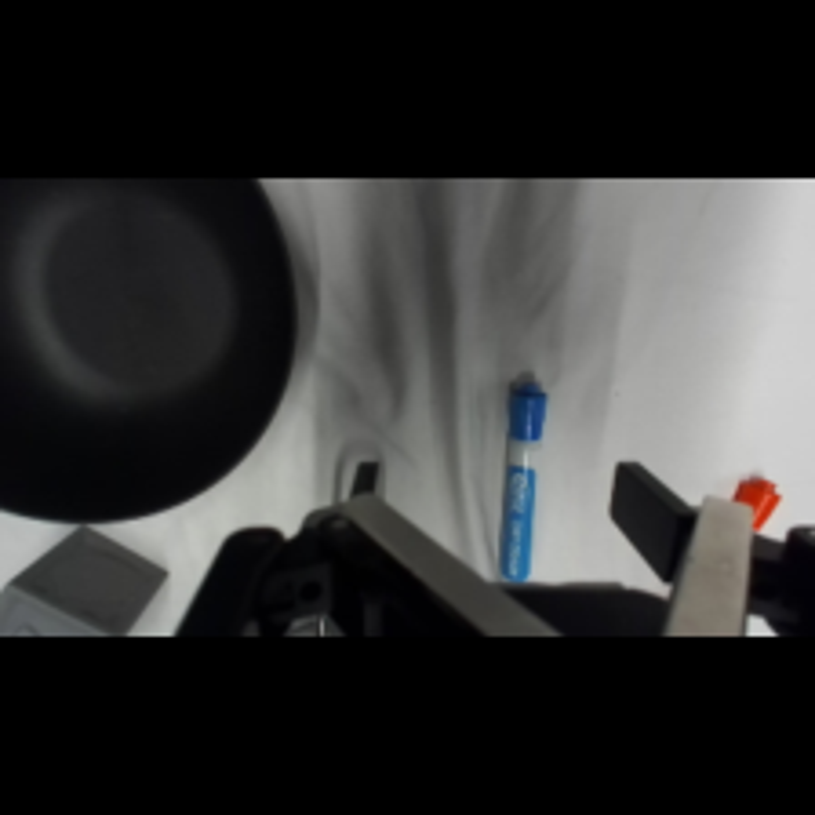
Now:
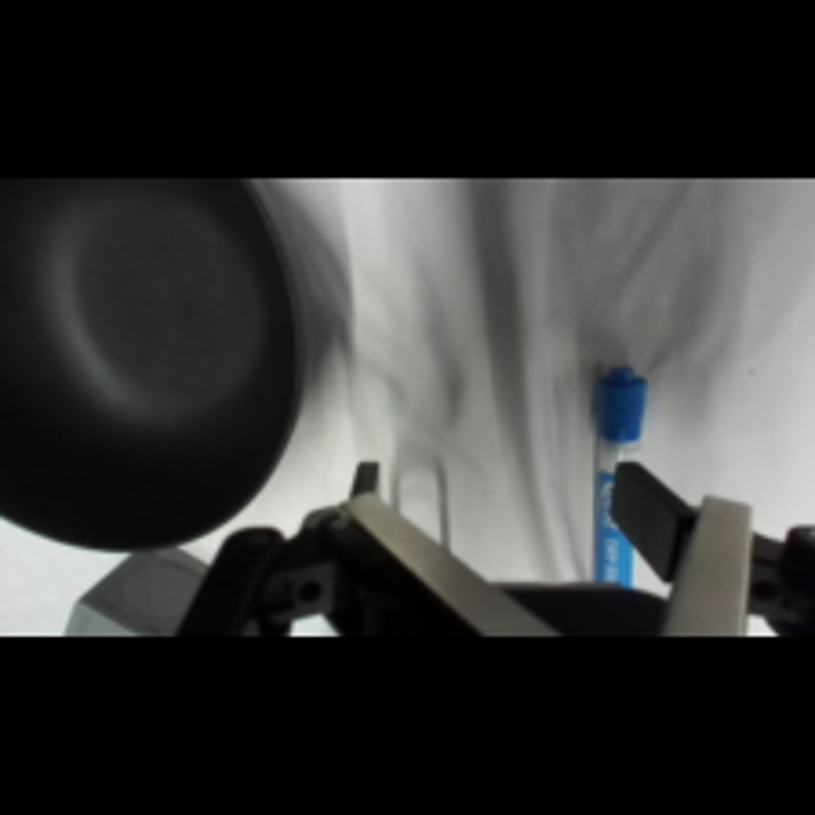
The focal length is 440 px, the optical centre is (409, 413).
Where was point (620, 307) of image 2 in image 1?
[530, 335]
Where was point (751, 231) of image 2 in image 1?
[620, 288]
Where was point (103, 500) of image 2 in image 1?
[54, 476]
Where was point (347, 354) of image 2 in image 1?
[309, 356]
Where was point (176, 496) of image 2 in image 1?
[134, 474]
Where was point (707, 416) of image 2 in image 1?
[590, 425]
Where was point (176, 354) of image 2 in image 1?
[139, 343]
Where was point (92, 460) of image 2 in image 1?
[40, 438]
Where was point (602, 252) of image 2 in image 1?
[518, 292]
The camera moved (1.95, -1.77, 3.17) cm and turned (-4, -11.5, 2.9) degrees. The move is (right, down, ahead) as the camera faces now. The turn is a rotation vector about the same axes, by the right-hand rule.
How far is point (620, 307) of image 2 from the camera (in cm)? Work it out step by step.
Match in image 1: (530, 335)
Lens distortion: small
Corrected for the turn = (530, 335) rotated by (4, 11.5, -2.9) degrees = (629, 286)
Parallax in y = 286 - 307 = -21 px
Pixels from centre = 286 - 413 = -127 px
Depth = (focal length * move down - pixels from centre * move ahead) / parallax = (440 * (-1.77) - (-127) * 3.17) / (-21) = (-778.8 - (-402.59)) / (-21) = -376.21 / (-21) = 17.9 cm
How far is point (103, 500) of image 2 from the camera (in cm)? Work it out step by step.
Match in image 1: (54, 476)
Lens distortion: small
Corrected for the turn = (54, 476) rotated by (4, 11.5, -2.9) degrees = (185, 453)
Parallax in x = 185 - 103 = 82 px
Pixels from centre = 185 - 409 = -224 px
Depth = (focal length * move right - pixels from centre * move ahead) / parallax = (440 * 1.95 - (-224) * 3.17) / 82 = (858 - (-710.08)) / 82 = 1568.08 / 82 = 19.1 cm
